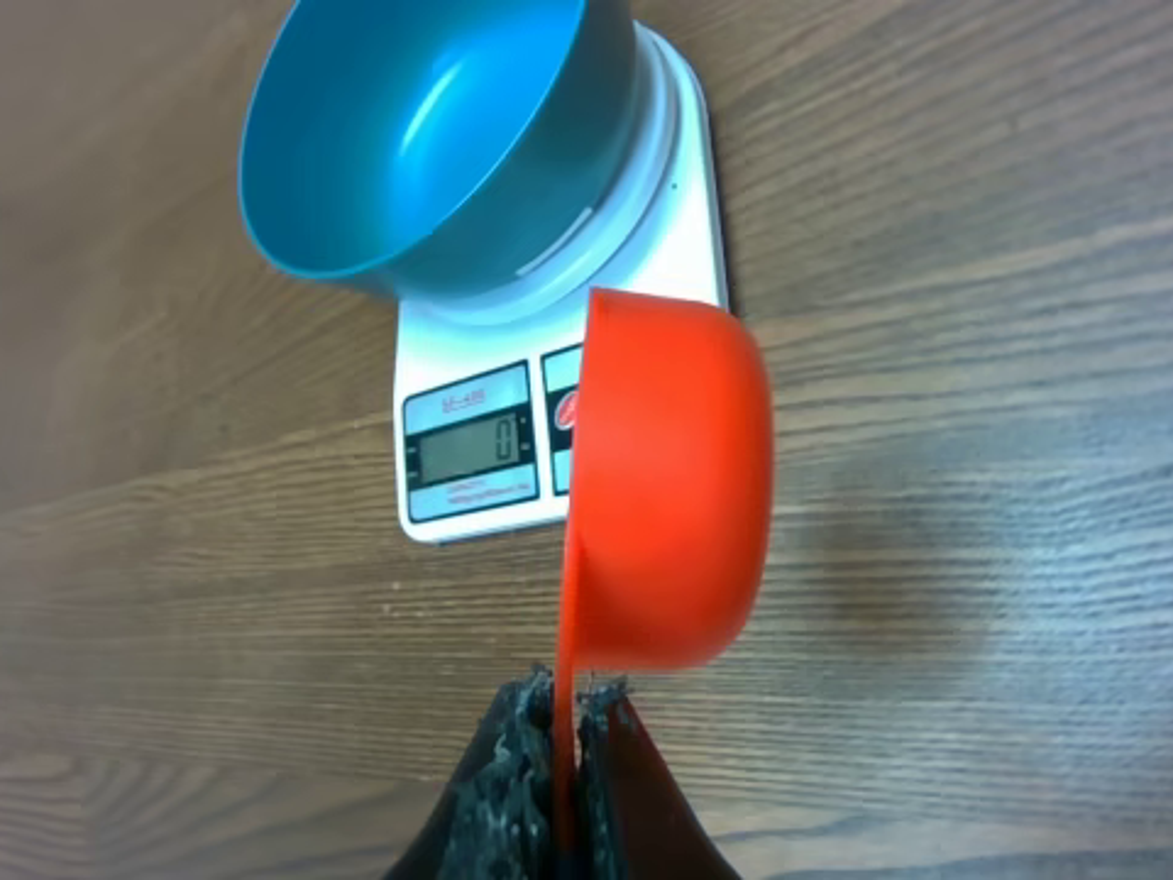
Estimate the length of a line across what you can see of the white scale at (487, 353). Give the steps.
True span ≈ 20.0 cm
Opposite edges: (400, 515), (707, 119)
Span in the image = √((707 − 400)² + (515 − 119)²) = 501 px
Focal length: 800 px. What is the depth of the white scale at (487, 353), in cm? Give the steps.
Distance = focal length × true span / span in the image = 800 × 20.0 / 501 = 31.9 cm
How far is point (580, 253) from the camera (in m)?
0.288
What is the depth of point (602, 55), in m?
0.244
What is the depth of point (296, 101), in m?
0.329
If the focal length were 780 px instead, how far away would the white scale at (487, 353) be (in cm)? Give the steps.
Distance = focal length × true span / span in the image = 780 × 20.0 / 501 = 31.1 cm
